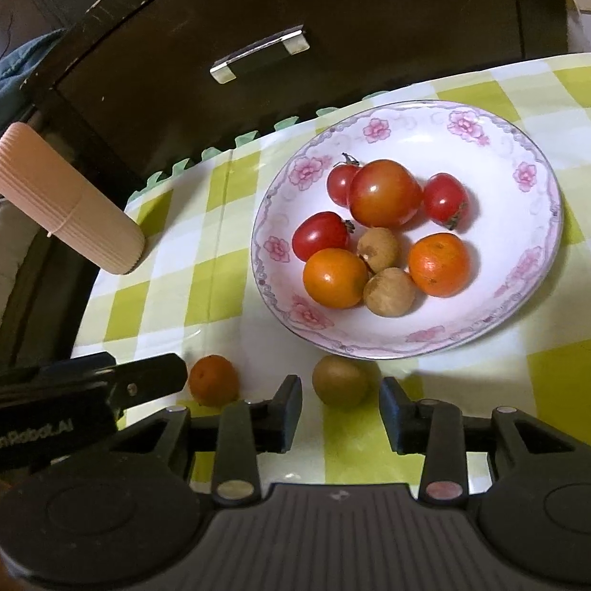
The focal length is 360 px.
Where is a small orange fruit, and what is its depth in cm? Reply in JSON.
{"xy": [437, 260], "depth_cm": 16.7}
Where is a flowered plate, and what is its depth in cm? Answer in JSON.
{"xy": [512, 234], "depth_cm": 17.7}
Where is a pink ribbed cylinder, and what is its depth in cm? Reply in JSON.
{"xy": [67, 189], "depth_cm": 22.1}
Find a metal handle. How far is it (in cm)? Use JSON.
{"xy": [287, 43], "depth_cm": 23.0}
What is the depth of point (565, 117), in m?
0.202
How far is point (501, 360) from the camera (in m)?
0.166
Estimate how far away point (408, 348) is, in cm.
15.7
